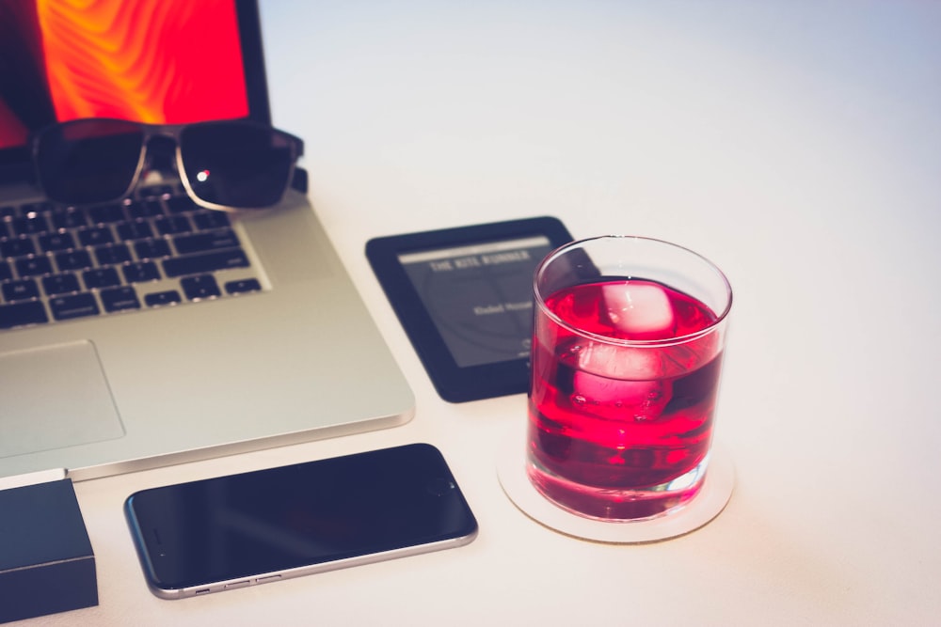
What distance separates the smartphone at <296, 520> from the camera in centimeters? Leave out the unit. -> 66.5
Between the drinking glass at <623, 374> and the sunglasses at <197, 156>, how far is it in centimeters? Leave out the unit. -> 31.7
between the spot at <99, 337> and the drinking glass at <623, 374> which is further from camera -> spot at <99, 337>
Camera-to-sunglasses lens at <237, 164> range in centimeters? Leave out the unit. -> 86.3
Which is farther out, the sunglasses at <197, 156> or the round coaster at <617, 528>? -> sunglasses
